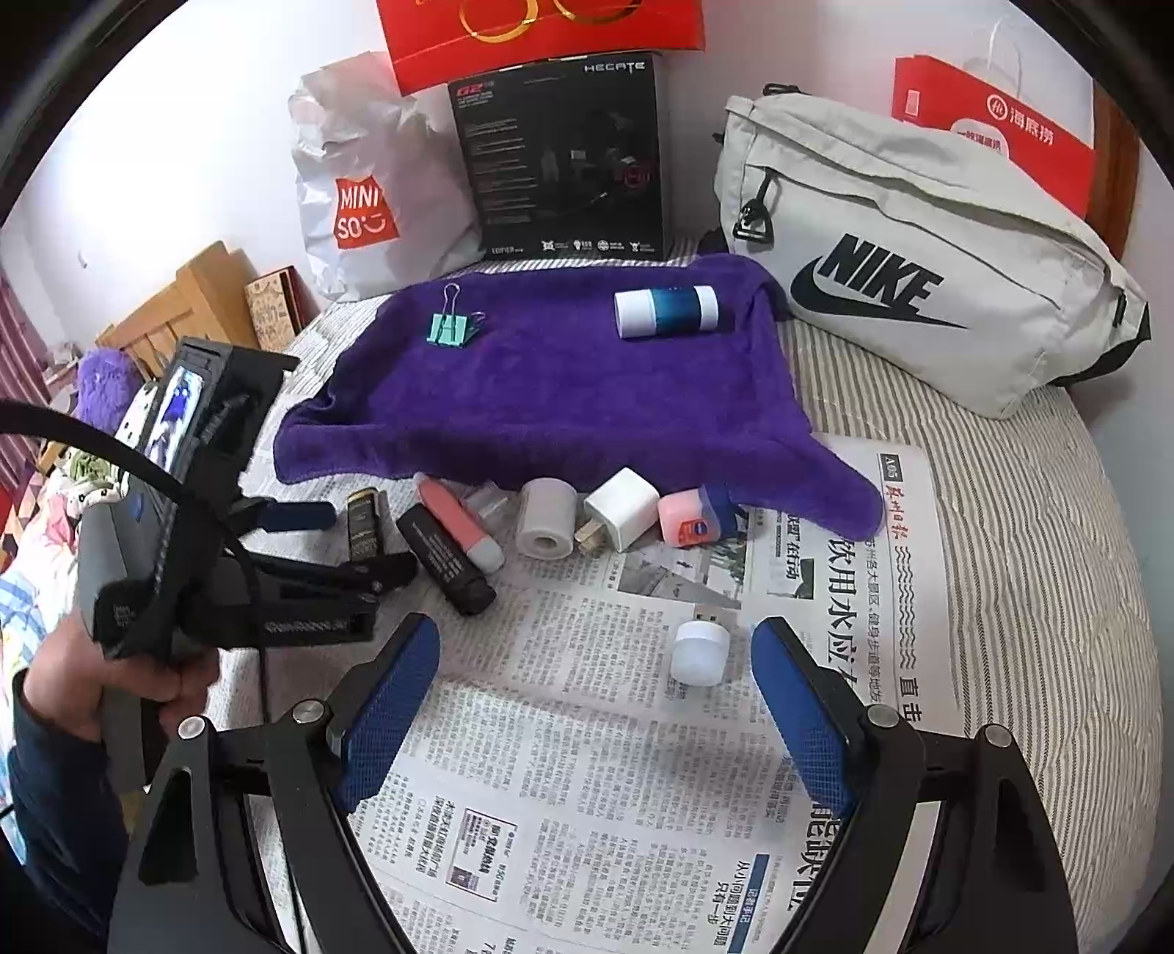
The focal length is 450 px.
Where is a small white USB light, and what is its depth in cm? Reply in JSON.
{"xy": [700, 649], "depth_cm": 17.6}
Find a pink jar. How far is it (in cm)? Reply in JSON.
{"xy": [682, 517], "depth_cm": 20.3}
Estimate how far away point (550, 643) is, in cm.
20.0
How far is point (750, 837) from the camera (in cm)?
13.5
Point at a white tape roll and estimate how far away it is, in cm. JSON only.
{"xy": [547, 515], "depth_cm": 21.4}
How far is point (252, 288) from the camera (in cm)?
64.9
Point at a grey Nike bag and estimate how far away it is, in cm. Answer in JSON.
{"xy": [916, 271], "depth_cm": 23.0}
